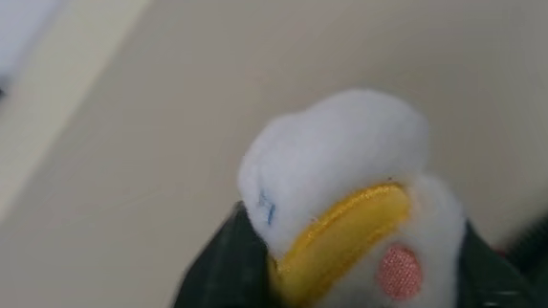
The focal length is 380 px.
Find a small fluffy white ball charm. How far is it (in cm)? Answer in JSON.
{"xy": [361, 231], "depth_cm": 6.5}
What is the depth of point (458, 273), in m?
0.067
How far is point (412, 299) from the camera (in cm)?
6.5
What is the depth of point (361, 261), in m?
0.065
